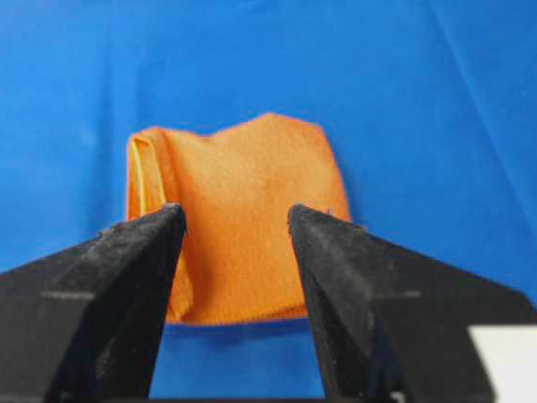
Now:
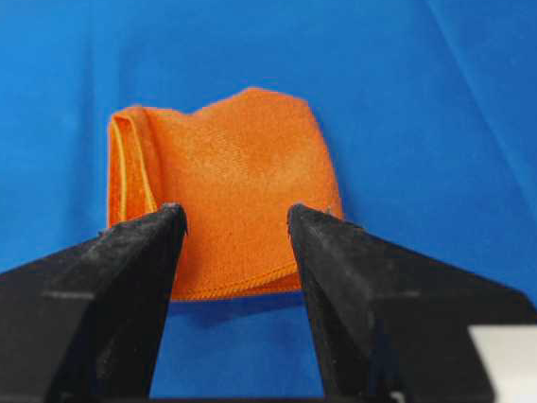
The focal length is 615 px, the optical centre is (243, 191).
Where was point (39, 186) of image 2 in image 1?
[57, 205]
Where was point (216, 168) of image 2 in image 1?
[231, 192]
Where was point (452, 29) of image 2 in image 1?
[464, 55]
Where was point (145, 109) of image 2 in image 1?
[163, 131]
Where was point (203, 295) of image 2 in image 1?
[217, 320]
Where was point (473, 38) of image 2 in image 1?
[485, 64]
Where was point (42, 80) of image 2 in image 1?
[60, 97]
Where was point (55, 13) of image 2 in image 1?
[73, 28]
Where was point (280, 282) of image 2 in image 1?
[293, 309]
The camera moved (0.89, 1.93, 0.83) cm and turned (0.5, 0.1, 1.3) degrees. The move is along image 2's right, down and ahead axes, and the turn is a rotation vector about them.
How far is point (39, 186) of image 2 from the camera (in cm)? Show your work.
Match in image 1: (57, 205)
Lens distortion: small
With the camera's turn undone = (57, 205) rotated by (-0.5, -0.1, -1.3) degrees = (56, 215)
Parallax in y = 215 − 186 = 29 px
Pixels from centre = 215 − 191 = 24 px
Depth = (focal length × move down − pixels from centre × move ahead) / parallax = (615 × 1.93 − 24 × 0.83) / 29 = (1186.95 − 19.92) / 29 = 1167.03 / 29 = 40.2 cm
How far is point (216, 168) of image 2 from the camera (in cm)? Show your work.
Match in image 1: (231, 192)
Lens distortion: small
With the camera's turn undone = (231, 192) rotated by (-0.5, -0.1, -1.3) degrees = (230, 198)
Parallax in y = 198 − 168 = 30 px
Pixels from centre = 198 − 191 = 7 px
Depth = (focal length × move down − pixels from centre × move ahead) / parallax = (615 × 1.93 − 7 × 0.83) / 30 = (1186.95 − 5.81) / 30 = 1181.14 / 30 = 39.4 cm
